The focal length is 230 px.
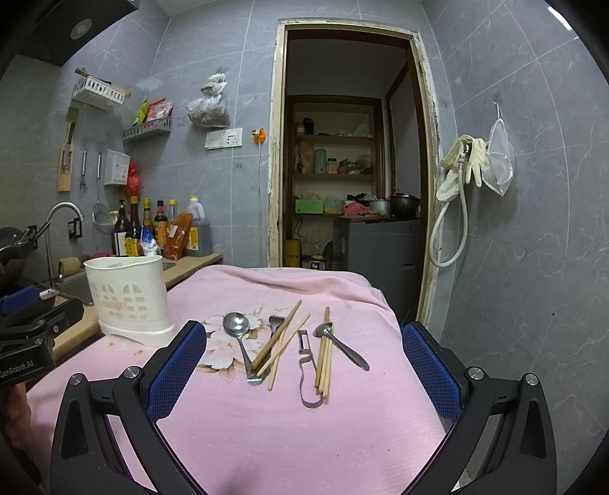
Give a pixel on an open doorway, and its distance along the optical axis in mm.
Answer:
(350, 152), 2134 mm

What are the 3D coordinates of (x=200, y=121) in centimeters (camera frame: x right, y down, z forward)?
(-43.3, -56.5, 81.5)

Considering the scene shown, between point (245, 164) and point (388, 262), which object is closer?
point (245, 164)

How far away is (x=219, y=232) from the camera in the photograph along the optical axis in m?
0.97

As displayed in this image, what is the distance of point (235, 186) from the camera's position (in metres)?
0.94

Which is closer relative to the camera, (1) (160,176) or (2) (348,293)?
(2) (348,293)

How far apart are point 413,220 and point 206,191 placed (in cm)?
115.7

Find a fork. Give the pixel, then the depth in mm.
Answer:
(275, 321), 390 mm

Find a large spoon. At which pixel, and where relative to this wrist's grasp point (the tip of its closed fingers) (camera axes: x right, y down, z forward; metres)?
(238, 331), offset (-0.102, 0.084, 0.215)

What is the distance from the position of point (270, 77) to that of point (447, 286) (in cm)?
126.7

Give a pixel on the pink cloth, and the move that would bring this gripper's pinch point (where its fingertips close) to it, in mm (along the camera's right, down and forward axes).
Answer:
[289,426], offset (-13, 124, 47)

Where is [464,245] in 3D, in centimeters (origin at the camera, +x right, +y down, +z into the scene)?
(67.2, -3.5, 80.4)

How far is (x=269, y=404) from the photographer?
20.5cm

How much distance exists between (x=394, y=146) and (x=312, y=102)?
3.086 ft

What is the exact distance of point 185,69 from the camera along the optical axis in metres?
0.82

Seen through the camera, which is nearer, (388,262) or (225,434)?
(225,434)

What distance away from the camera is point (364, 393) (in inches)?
8.49

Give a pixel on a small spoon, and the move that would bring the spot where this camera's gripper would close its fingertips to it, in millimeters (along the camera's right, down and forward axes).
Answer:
(339,342), offset (51, 86, 179)

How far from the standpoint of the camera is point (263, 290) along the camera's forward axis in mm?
536

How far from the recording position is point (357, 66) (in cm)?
159.6

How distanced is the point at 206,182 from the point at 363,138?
1683 millimetres

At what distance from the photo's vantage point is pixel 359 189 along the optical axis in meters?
2.18

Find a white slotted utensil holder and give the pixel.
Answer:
(129, 297)
